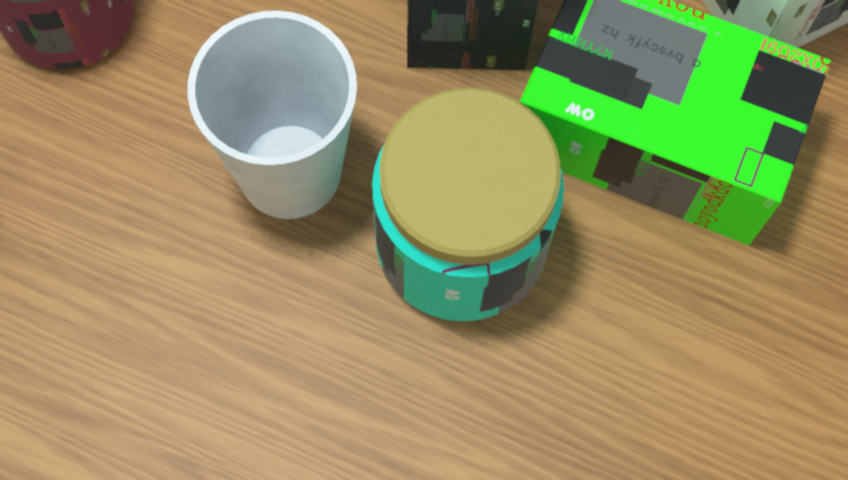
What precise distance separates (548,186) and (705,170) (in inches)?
3.34

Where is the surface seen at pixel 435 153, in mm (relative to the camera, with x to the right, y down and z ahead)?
(5, -37, 590)

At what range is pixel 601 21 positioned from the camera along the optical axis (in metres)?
0.650

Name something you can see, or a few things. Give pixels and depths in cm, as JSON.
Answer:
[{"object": "box", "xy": [675, 109], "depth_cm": 63.6}, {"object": "jar", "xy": [466, 203], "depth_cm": 58.3}]

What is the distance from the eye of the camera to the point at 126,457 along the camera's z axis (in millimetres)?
643

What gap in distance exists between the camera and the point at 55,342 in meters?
0.660

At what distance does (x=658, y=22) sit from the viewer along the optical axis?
0.650 m

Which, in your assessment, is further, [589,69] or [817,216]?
[817,216]

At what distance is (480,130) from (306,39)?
0.090m

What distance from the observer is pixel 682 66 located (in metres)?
0.643

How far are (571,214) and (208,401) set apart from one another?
0.646 ft

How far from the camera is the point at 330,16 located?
0.718 metres

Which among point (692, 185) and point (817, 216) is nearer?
point (692, 185)

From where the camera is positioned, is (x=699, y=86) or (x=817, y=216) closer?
(x=699, y=86)

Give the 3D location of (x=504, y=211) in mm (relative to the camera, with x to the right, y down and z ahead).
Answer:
(34, -12, 582)

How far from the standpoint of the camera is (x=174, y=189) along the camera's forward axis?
2.250ft

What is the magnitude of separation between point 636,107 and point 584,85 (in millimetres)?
26

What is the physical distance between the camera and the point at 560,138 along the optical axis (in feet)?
2.149
